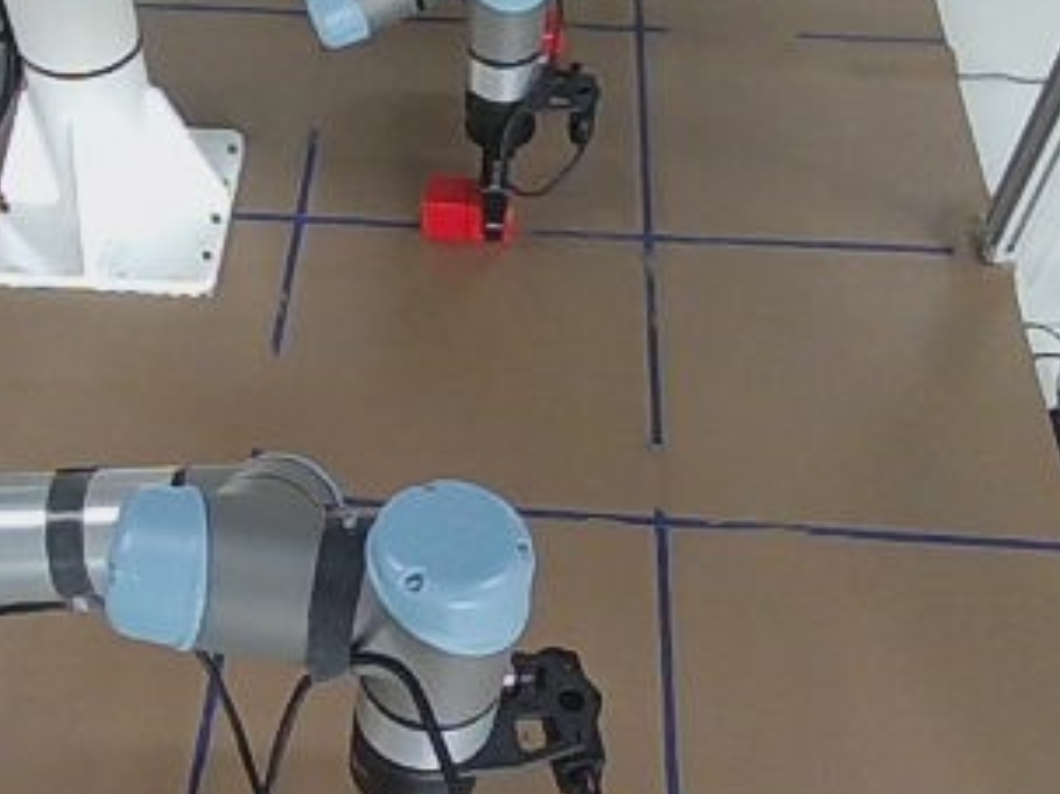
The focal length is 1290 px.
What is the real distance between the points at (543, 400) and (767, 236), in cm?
36.7
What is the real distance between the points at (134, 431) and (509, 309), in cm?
42.1
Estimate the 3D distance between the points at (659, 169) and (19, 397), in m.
0.78
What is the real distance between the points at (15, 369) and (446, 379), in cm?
45.0
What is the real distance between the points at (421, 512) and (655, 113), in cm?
117.5
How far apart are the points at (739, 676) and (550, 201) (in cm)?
64.3
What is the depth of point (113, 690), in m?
1.13
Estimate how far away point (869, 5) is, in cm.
172.5
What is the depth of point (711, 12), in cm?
171.6
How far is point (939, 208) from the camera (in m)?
1.50
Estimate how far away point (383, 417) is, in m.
1.31
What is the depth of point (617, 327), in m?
1.39
